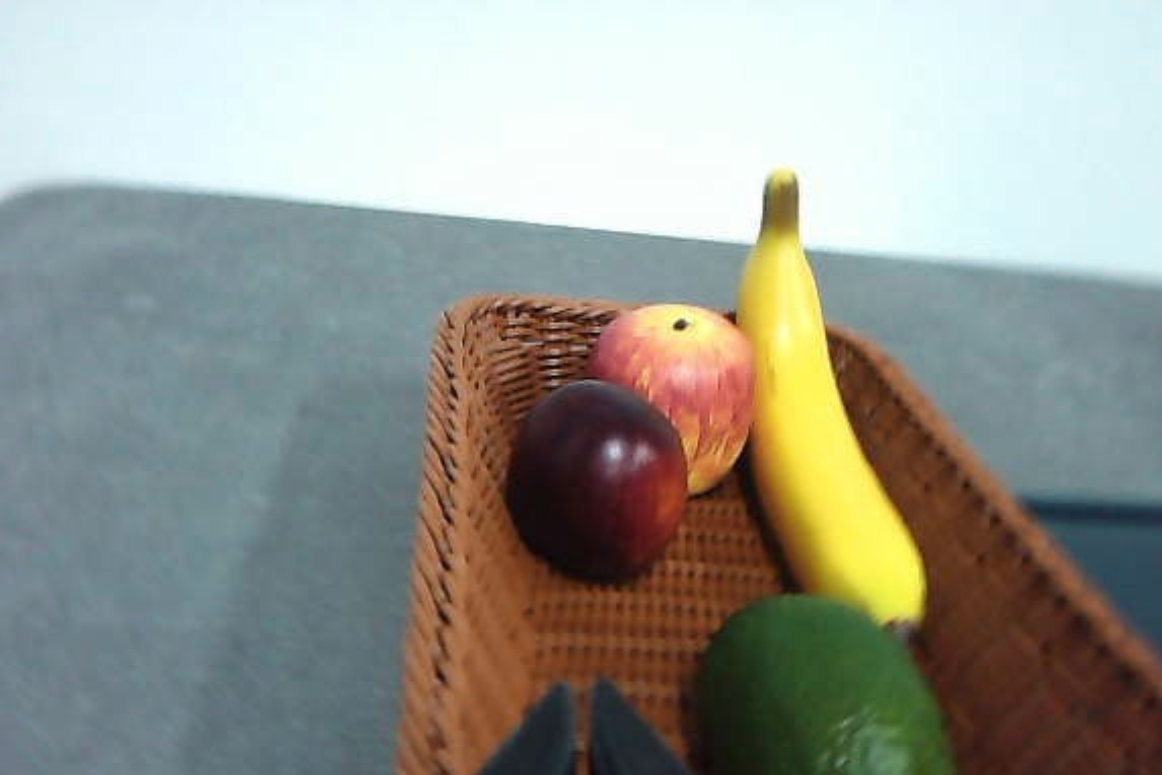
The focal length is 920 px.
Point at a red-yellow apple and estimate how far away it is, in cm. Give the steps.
Position in the image: (682, 356)
Edge pixels: (628, 310), (743, 444)
Size in the image = √((743 - 628)² + (444 - 310)²) = 177 px
Physical size ≈ 7.0 cm
Depth = focal length × physical size / size in the image = 920 × 7.0 / 177 = 36.4 cm
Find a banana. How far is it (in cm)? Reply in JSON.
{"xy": [844, 538], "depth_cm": 31.1}
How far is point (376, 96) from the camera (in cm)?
65.2
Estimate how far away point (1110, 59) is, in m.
0.714
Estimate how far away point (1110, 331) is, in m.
0.685
